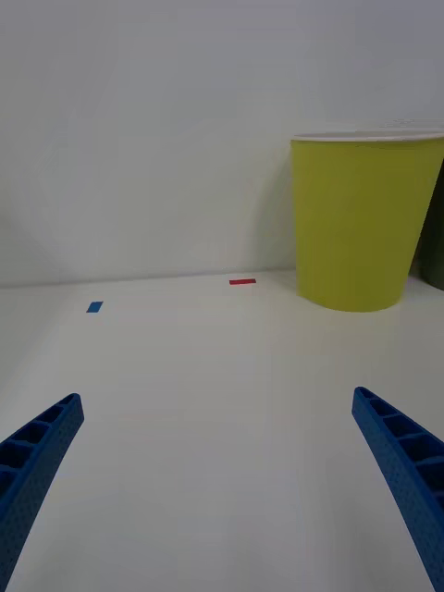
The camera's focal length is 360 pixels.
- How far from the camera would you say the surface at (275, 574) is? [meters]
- about 0.210 meters
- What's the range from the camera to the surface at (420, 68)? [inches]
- about 21.4 inches
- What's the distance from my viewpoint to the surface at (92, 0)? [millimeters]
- about 479 millimeters
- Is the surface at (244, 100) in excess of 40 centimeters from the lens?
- yes
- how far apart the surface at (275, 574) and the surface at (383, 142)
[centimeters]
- about 40.5 centimeters
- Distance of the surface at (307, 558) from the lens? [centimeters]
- about 21.7 centimeters
